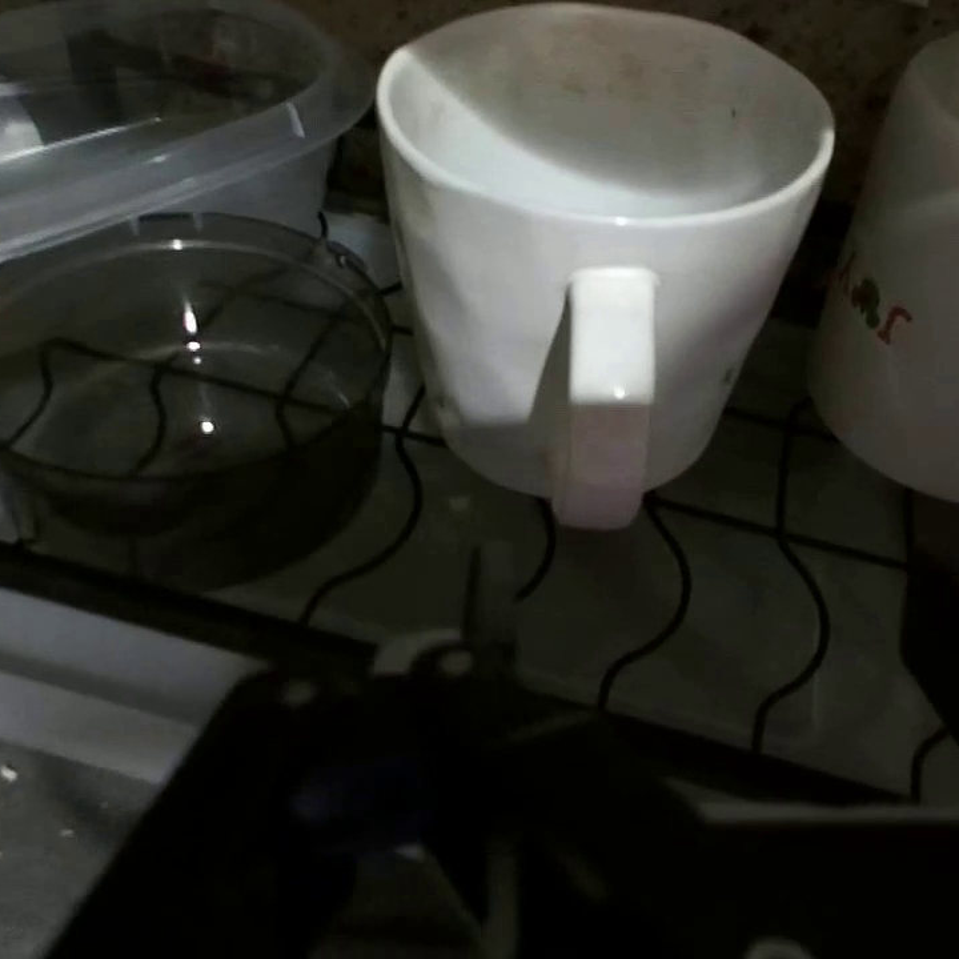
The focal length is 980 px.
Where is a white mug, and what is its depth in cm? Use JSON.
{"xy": [609, 137], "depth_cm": 26.8}
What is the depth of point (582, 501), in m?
0.20
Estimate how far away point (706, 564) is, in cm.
26.3
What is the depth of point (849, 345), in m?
0.28
